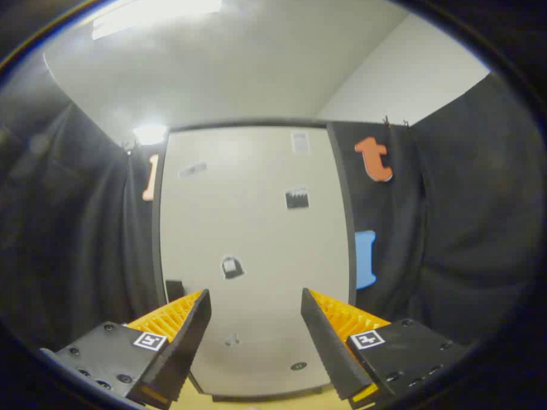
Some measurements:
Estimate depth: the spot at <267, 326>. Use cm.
about 28.0 cm

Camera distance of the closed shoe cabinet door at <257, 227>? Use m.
about 0.332 m

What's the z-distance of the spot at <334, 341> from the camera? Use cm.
about 6.9 cm

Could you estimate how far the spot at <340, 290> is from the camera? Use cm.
about 30.5 cm

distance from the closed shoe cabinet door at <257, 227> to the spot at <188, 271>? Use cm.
about 15.0 cm

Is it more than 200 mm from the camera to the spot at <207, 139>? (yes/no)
yes

